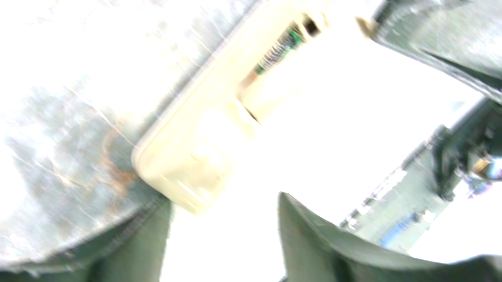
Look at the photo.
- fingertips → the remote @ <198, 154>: 3.1 cm
